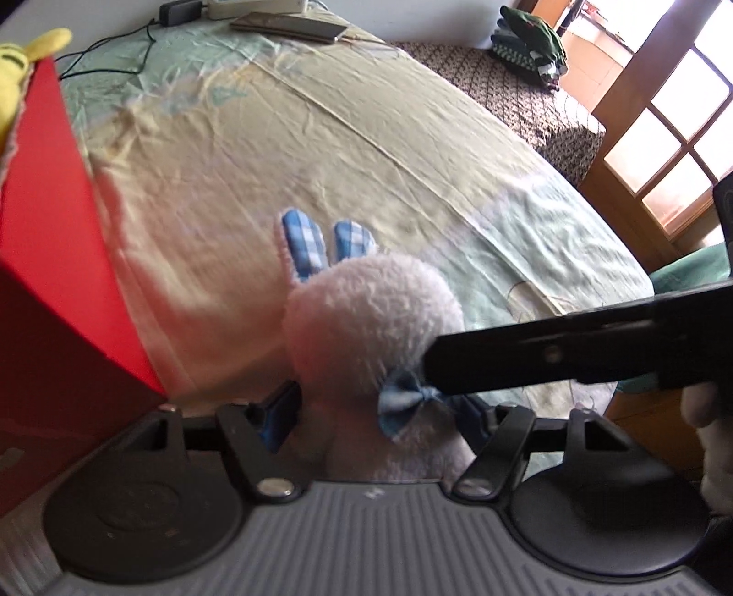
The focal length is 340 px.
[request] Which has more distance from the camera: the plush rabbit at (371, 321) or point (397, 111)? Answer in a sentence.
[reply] In this photo, of point (397, 111) and the plush rabbit at (371, 321), the more distant one is point (397, 111).
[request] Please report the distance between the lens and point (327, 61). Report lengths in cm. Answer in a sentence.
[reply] The depth of point (327, 61) is 32.3 centimeters.
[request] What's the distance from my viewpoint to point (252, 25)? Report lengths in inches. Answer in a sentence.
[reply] The z-distance from the camera to point (252, 25) is 12.9 inches.
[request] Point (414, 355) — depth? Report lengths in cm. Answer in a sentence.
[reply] From the lens, point (414, 355) is about 11.1 centimeters away.
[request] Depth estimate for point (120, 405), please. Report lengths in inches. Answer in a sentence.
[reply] Point (120, 405) lies at roughly 4.3 inches from the camera.
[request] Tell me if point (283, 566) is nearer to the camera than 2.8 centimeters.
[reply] no
